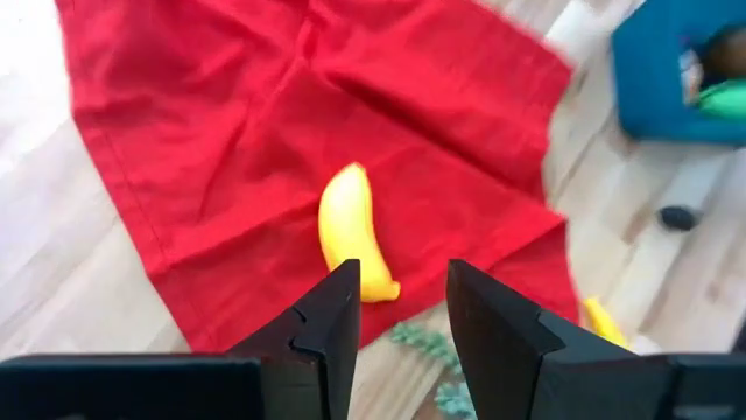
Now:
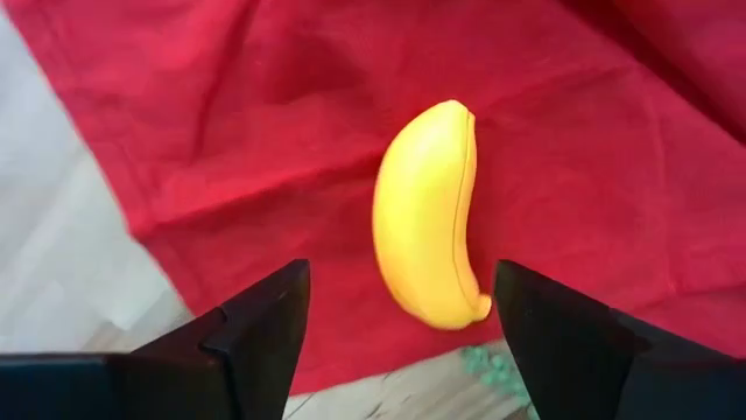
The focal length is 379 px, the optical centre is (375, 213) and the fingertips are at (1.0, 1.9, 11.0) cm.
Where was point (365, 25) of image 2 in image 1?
[305, 134]
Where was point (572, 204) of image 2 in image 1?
[424, 218]
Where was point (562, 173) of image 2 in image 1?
[414, 202]
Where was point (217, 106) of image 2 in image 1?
[216, 185]
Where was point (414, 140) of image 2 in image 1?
[338, 188]
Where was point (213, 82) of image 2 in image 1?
[216, 171]
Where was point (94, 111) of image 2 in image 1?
[132, 195]
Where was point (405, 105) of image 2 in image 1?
[326, 174]
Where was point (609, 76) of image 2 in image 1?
[421, 150]
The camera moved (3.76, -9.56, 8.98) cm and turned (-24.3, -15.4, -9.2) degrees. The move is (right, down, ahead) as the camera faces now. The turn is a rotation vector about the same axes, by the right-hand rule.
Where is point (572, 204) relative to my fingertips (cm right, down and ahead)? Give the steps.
In image 1: (424, 218)
Lens distortion: small
With the camera's turn undone = (424, 218) rotated by (24.3, 15.4, 9.2) degrees = (558, 60)
Parallax in y = 60 − 204 = -144 px
Pixels from centre = 60 − 213 = -153 px
Depth = (focal length × move down − pixels from centre × move ahead) / parallax = (379 × (-9.56) − (-153) × 8.98) / (-144) = (-3623.24 − (-1373.94)) / (-144) = -2249.3 / (-144) = 15.6 cm
Right of the camera = (x − centre x) × depth / focal length = (572 − 375) × 15.6 / 379 = 8.1 cm
Down from the camera = (y − centre y) × depth / focal length = (204 − 213) × 15.6 / 379 = -0.4 cm
Offset = (right, down, depth) − fingertips = (8.1, -0.4, 15.6) − (1.0, 1.9, 11.0) = (7.1, -2.3, 4.6) cm
Is that point where the fingertips would close? no
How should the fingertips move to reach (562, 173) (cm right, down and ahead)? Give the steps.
In image 1: (414, 202)
Lens distortion: small
With the camera's turn undone = (414, 202) rotated by (24.3, 15.4, 9.2) degrees = (551, 38)
Parallax in y = 38 − 173 = -135 px
Pixels from centre = 38 − 213 = -175 px
Depth = (focal length × move down − pixels from centre × move ahead) / parallax = (379 × (-9.56) − (-175) × 8.98) / (-135) = (-3623.24 − (-1571.5)) / (-135) = -2051.74 / (-135) = 15.2 cm
Right of the camera = (x − centre x) × depth / focal length = (562 − 375) × 15.2 / 379 = 7.5 cm
Down from the camera = (y − centre y) × depth / focal length = (173 − 213) × 15.2 / 379 = -1.6 cm
Offset = (right, down, depth) − fingertips = (7.5, -1.6, 15.2) − (1.0, 1.9, 11.0) = (6.5, -3.5, 4.2) cm
Is that point where the fingertips would close? no
